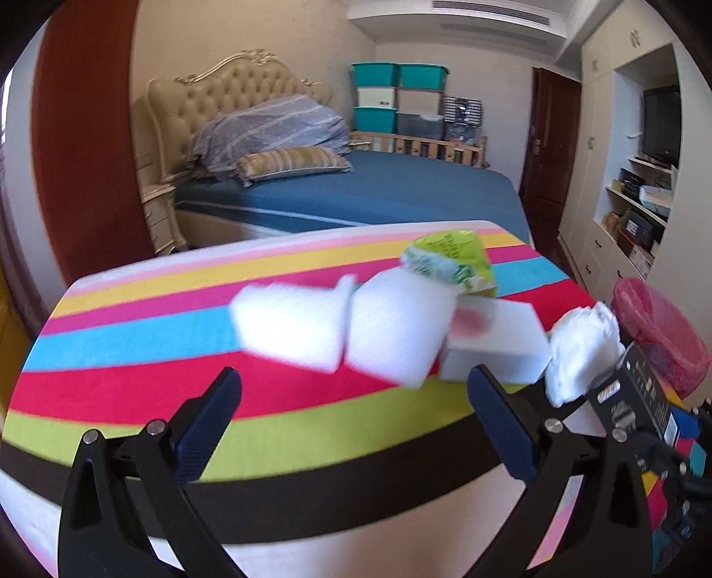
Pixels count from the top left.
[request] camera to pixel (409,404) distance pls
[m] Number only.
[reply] 0.182
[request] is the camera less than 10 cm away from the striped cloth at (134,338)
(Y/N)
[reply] N
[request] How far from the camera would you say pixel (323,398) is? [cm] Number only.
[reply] 18.5
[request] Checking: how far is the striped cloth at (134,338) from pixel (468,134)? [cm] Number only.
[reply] 338.3
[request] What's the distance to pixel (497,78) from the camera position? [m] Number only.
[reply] 2.499
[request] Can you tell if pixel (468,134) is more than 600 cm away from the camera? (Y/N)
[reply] N
